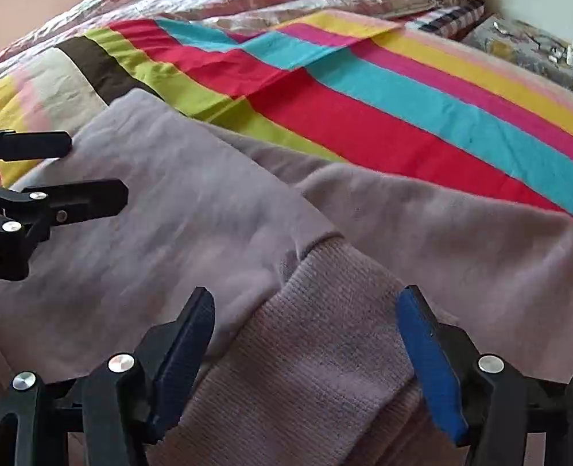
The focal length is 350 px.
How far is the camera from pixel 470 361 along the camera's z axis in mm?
75

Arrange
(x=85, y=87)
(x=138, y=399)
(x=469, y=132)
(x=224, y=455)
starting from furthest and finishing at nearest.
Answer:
(x=85, y=87), (x=469, y=132), (x=224, y=455), (x=138, y=399)

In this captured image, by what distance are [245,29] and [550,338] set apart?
82.6cm

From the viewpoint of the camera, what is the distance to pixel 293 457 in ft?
0.336

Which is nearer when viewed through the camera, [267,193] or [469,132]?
[267,193]

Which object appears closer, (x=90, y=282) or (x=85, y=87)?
(x=90, y=282)

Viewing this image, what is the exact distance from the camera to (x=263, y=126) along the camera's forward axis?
0.259 meters

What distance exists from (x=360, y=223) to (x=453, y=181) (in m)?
0.083

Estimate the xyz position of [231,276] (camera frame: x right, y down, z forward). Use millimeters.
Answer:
(-23, 18, 146)

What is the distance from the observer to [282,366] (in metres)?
0.120

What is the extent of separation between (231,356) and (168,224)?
0.079 metres

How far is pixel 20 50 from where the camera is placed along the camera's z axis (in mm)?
941

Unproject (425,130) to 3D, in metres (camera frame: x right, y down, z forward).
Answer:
(0.104, -0.076, 0.243)

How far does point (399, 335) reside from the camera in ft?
0.384

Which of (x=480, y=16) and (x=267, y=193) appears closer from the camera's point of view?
(x=267, y=193)

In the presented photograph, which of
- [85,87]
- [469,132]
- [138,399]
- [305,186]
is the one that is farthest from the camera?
[85,87]

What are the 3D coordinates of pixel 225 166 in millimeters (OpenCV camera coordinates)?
(-31, -33, 176)

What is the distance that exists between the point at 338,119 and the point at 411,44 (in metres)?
0.174

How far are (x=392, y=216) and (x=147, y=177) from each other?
5.32 inches

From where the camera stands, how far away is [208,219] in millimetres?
167

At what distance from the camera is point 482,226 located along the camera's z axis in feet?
0.521

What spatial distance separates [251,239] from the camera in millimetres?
154
